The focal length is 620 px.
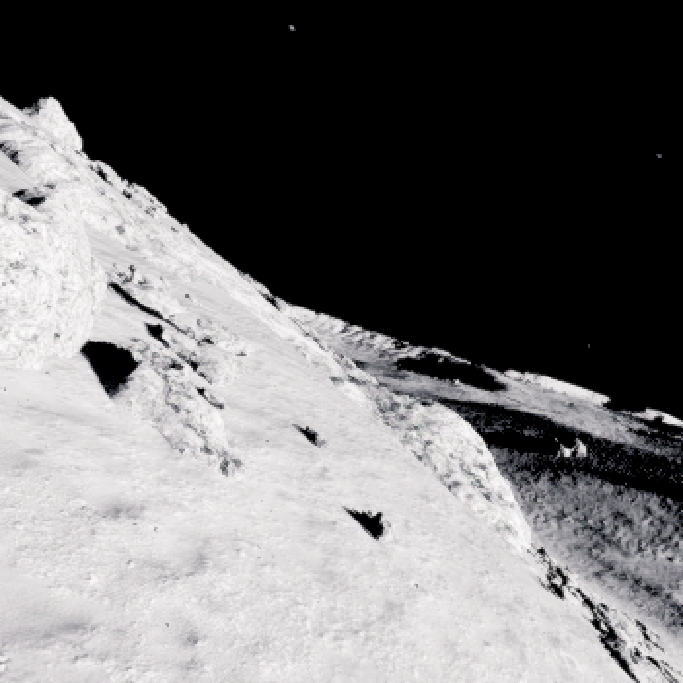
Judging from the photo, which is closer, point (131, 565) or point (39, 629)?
point (39, 629)

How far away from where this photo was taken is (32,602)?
569 centimetres

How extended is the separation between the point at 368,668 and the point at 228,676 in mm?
2105

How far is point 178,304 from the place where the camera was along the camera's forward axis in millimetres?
17016

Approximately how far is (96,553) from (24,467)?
1.44m

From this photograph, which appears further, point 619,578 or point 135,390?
point 619,578

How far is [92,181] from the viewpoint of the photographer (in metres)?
25.2

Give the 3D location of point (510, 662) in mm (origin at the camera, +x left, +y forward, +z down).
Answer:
(-2889, 9723, 5509)

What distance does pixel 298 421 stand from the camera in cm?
1562

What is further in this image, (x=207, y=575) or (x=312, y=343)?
(x=312, y=343)

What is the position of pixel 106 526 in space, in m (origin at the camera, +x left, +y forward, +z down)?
(2.62, 7.32, 2.16)

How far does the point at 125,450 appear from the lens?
9.18 meters

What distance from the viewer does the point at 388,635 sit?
8.33m

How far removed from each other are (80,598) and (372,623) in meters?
4.04

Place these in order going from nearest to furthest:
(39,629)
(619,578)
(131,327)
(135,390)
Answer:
(39,629) < (135,390) < (131,327) < (619,578)

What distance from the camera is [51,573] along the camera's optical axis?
6.16 meters

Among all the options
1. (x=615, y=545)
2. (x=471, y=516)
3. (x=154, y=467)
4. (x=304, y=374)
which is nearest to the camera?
(x=154, y=467)

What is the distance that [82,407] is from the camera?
9640 millimetres

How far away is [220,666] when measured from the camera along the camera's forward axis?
605 centimetres

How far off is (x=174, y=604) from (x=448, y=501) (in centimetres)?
1246

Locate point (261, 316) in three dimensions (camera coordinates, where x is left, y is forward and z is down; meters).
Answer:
(3.01, 26.18, -0.80)

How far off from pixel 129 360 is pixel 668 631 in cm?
4223

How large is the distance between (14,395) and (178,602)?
3862 millimetres
